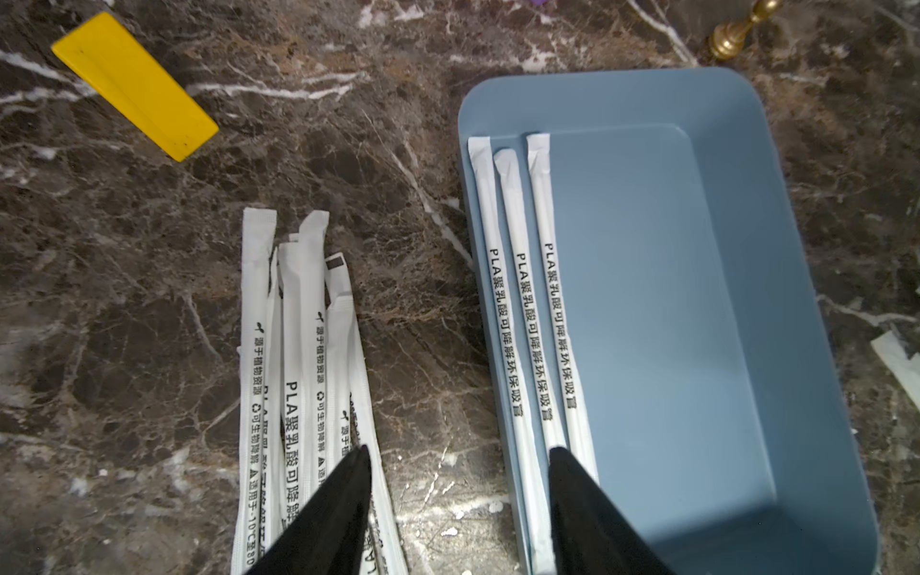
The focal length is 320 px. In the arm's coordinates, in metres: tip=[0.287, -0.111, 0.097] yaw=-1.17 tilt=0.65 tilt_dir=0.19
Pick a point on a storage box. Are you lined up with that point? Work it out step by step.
Storage box: pixel (696, 299)
Spot straight below the gripper: (428, 401)
Error right in the picture ~ 0.175 m
Error up in the picture ~ 0.054 m
Picture right, in the arm's axes = (cos(yaw), sin(yaw)) = (cos(-1.17), sin(-1.17)) = (0.390, -0.921)
Picture up, in the arm's axes = (-sin(yaw), cos(yaw)) = (0.921, 0.390)
Move = error right * picture right + error up * picture up = 0.175 * (0.390, -0.921) + 0.054 * (0.921, 0.390) = (0.118, -0.140) m
Target = tip + move = (0.287, -0.111) + (0.118, -0.140) = (0.405, -0.251) m
Length of the move = sqrt(0.118**2 + (-0.140)**2) = 0.183 m
Lined up (within 0.02 m)? 0.183 >= 0.02, so no
